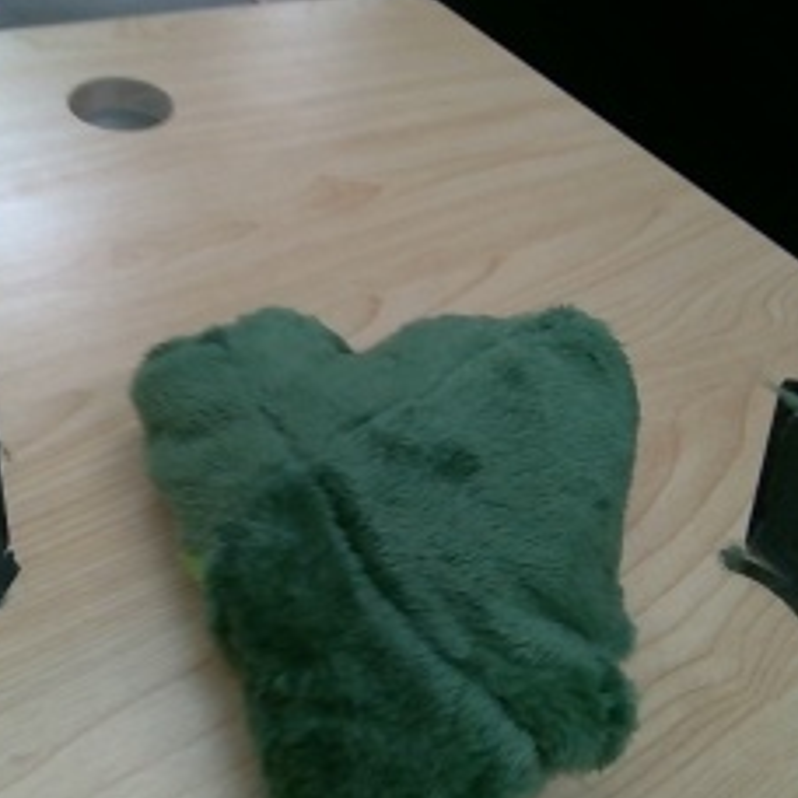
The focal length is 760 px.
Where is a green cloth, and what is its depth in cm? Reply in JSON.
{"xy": [393, 481], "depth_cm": 16.4}
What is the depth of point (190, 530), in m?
0.182
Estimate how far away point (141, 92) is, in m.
0.373
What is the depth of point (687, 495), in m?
0.255
